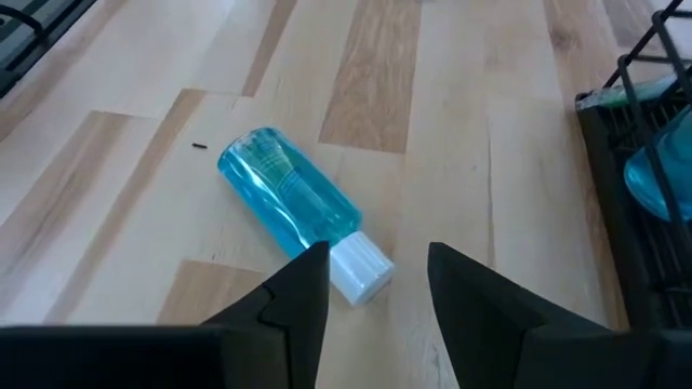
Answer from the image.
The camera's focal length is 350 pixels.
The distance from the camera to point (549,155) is 18.1 centimetres.
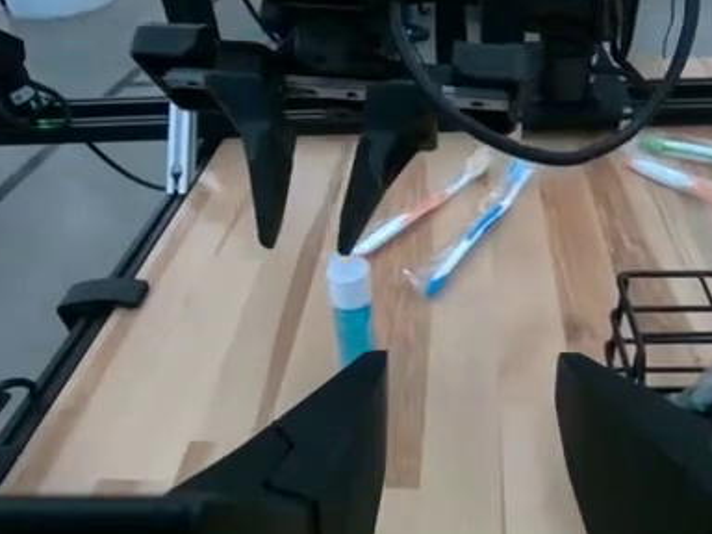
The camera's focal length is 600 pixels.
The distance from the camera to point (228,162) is 61.1 centimetres.
